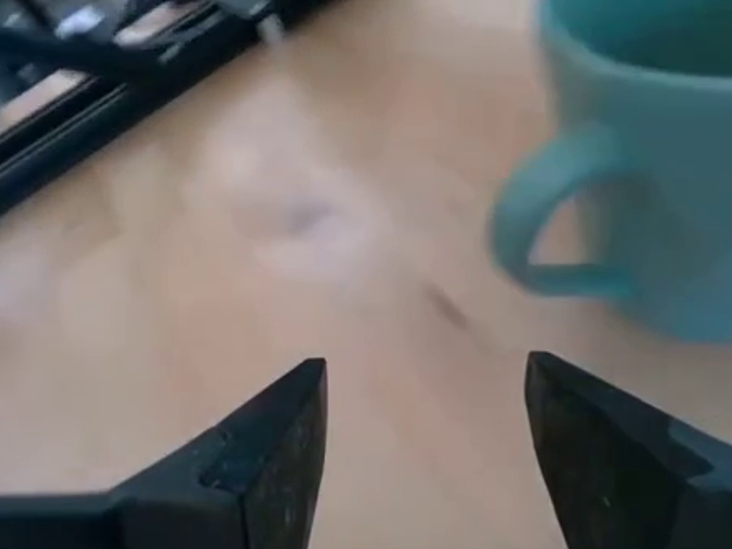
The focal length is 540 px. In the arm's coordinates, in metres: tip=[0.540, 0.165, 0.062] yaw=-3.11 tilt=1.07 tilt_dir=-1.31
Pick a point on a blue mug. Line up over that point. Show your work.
Blue mug: pixel (724, 157)
Spot straight below the gripper: (495, 483)
Gap right in the picture ≈ 0.065 m
Gap up in the picture ≈ 0.032 m
Picture right, in the arm's axes = (cos(yaw), sin(yaw)) = (cos(-3.11), sin(-3.11)) = (-1.000, -0.032)
Picture up, in the arm's axes = (-sin(yaw), cos(yaw)) = (0.032, -1.000)
Move = gap right × picture right + gap up × picture up = 0.065 × (-1.000, -0.032) + 0.032 × (0.032, -1.000) = (-0.064, -0.034) m
Target = tip + move = (0.540, 0.165) + (-0.064, -0.034) = (0.476, 0.131) m
Distance to move = √((-0.064)² + (-0.034)²) = 0.072 m
Lined up before moving (within 0.02 m)? 0.072 ≥ 0.02, so no
